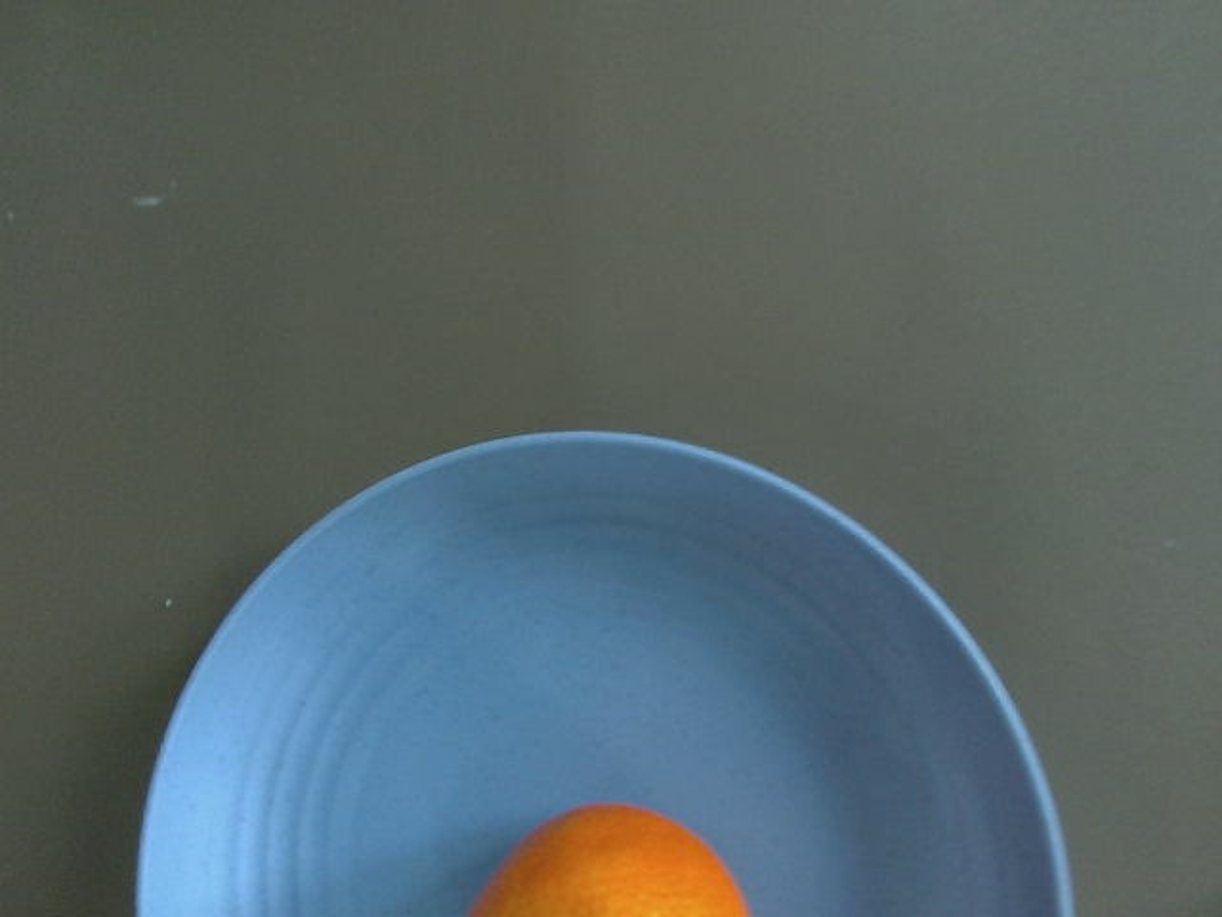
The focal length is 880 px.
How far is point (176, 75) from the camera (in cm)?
29.6
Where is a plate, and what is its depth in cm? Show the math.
Location: (575, 633)
Edges: (193, 674), (995, 674)
Size in pixels = 995 − 193 = 802 px
Actual size ≈ 20.4 cm
Distance = focal length × actual size ÷ size in pixels = 880 × 20.4 ÷ 802 = 22.4 cm
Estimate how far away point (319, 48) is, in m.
0.286
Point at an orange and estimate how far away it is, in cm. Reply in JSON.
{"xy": [608, 870], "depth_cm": 20.2}
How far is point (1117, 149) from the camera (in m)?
0.236
